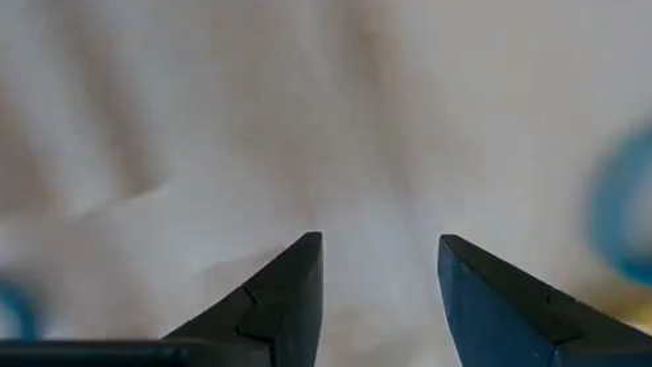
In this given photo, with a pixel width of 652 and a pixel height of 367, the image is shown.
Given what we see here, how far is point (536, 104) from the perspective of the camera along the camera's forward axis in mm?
165

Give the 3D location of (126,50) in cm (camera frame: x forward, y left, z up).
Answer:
(17.2, 7.9, 5.3)

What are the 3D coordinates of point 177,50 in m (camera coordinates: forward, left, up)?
(0.171, 0.059, 0.052)

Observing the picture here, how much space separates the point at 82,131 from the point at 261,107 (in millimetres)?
76

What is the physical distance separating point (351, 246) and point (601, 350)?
131 mm

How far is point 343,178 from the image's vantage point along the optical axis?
0.581ft

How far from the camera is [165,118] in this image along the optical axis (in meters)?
0.177

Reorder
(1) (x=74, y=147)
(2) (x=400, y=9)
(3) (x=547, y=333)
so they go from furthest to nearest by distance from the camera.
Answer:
(1) (x=74, y=147), (2) (x=400, y=9), (3) (x=547, y=333)

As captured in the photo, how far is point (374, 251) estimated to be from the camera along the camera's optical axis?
0.183 meters

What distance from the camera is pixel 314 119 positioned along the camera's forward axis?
0.567ft

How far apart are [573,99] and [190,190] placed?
160mm

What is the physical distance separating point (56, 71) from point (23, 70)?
0.014 metres

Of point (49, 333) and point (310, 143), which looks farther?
point (49, 333)

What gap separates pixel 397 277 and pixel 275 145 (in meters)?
0.077

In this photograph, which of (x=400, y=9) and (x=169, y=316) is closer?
(x=400, y=9)

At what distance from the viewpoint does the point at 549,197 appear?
6.79 inches

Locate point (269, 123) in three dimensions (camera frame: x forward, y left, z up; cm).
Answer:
(17.4, 2.3, 2.4)

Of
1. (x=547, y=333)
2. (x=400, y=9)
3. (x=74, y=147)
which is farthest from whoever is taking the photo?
(x=74, y=147)

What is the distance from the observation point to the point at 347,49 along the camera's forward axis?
0.166m

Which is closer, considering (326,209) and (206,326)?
(206,326)

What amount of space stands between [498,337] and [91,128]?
0.173 metres

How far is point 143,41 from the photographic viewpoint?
0.561 feet

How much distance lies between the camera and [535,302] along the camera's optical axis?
0.224 ft
